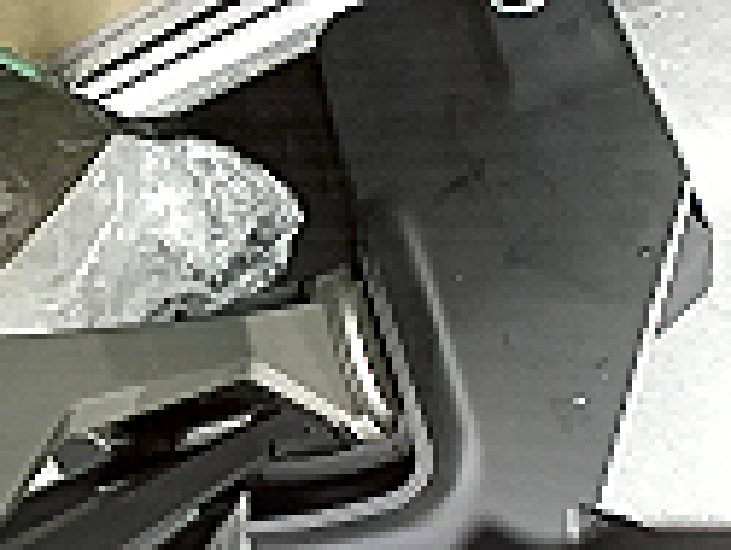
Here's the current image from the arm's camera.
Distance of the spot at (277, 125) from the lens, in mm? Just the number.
465
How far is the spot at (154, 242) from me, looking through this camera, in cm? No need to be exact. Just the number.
30
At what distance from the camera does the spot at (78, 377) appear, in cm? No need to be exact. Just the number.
15
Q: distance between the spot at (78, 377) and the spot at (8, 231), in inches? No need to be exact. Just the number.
5
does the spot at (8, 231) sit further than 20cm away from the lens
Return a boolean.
true
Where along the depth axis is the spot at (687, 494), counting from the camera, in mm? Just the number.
615
